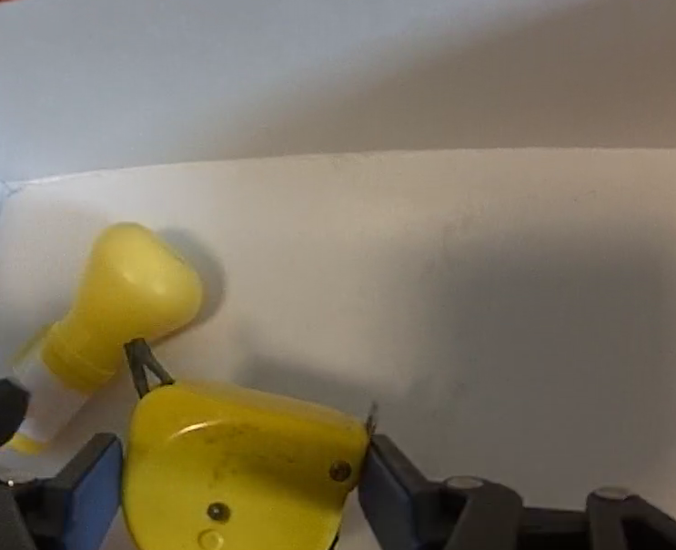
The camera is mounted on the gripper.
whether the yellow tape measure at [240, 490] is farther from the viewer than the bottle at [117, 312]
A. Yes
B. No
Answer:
B
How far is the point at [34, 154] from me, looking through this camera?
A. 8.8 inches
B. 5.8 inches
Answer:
A
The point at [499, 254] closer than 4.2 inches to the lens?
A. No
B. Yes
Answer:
A
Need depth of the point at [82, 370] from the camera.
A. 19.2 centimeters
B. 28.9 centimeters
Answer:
A
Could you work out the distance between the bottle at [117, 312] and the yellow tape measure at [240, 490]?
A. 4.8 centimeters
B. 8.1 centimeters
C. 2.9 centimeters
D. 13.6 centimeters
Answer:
B
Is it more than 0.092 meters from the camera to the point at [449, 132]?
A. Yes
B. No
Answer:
A
